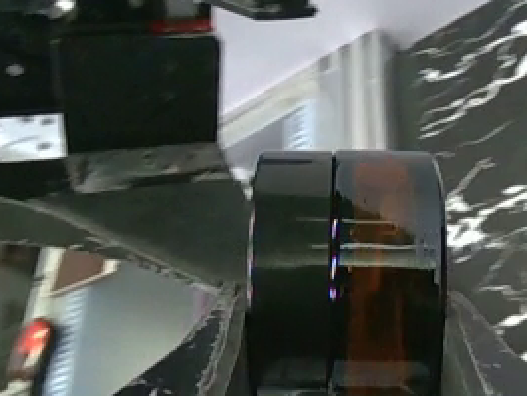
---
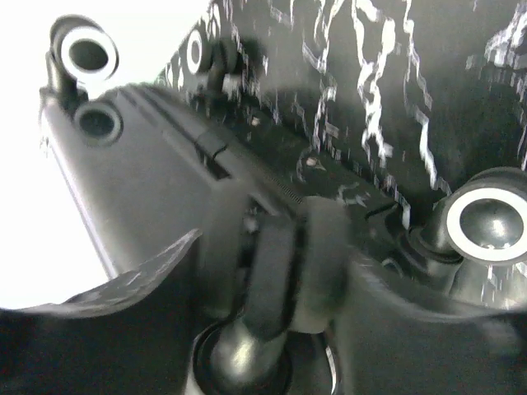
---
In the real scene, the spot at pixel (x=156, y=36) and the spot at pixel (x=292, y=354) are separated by 50.7cm, point to point.
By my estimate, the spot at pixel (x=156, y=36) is 49.9cm from the camera.
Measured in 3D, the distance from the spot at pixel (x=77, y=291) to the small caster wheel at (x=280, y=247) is 84.5cm.
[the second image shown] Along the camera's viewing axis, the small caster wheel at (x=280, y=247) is 12.1cm out.
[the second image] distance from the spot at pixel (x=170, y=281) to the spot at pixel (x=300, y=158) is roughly 25.6cm
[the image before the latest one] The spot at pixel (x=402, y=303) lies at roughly 11.9cm from the camera.
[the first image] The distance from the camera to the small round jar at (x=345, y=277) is 12.0cm.
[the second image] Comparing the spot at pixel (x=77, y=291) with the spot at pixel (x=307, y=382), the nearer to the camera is the spot at pixel (x=307, y=382).
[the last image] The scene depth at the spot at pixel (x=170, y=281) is 10.1cm.
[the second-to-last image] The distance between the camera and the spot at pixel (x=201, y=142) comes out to 26.0cm.
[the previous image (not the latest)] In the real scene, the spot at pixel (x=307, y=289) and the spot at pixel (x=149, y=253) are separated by 10.4cm, point to point.
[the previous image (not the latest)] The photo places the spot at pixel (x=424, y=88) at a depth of 76.7cm.
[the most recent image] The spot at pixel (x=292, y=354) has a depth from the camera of 16.8cm.
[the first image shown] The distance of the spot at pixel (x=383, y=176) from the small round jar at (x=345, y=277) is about 2.0cm.
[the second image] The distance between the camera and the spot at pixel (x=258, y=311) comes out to 11.6cm.
